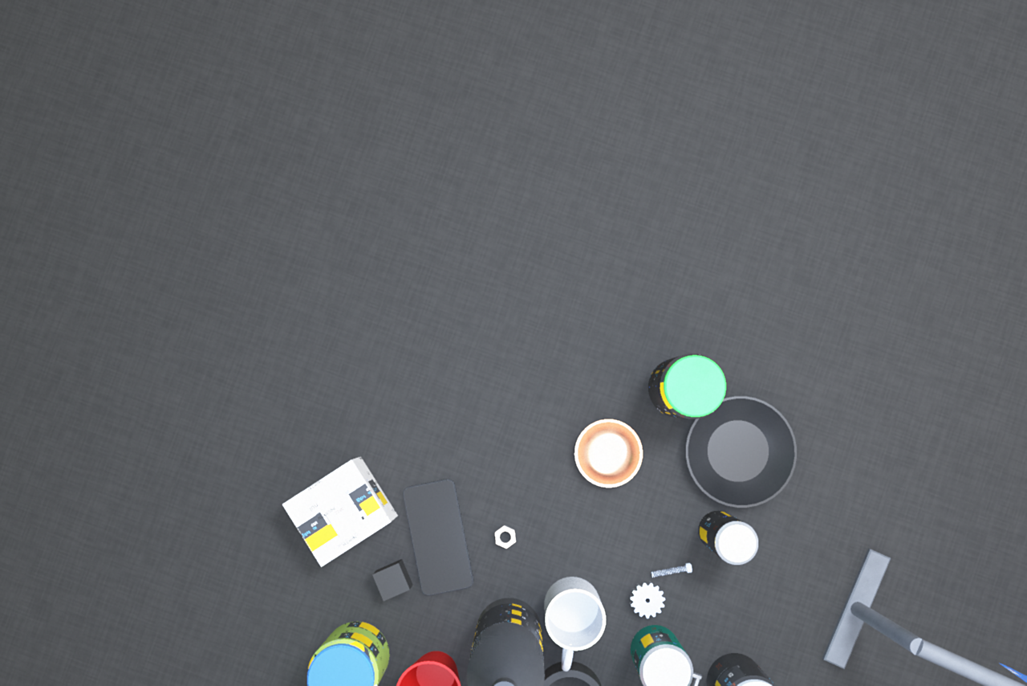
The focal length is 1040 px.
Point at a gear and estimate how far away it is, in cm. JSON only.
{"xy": [649, 603], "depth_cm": 137.8}
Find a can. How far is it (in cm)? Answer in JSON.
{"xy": [660, 658], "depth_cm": 127.5}
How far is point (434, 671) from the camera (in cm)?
139.4
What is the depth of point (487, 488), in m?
1.41
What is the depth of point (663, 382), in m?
1.27
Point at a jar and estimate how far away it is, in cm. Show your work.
Pixel: (687, 386)
Endpoints: (687, 354), (687, 418)
Apparent span = 418 - 354 = 64 px
True span ≈ 7.7 cm
Depth = focal length · true span / apparent span = 1040 · 7.7 / 64 = 125.1 cm
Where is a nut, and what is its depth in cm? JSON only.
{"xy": [500, 541], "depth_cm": 139.3}
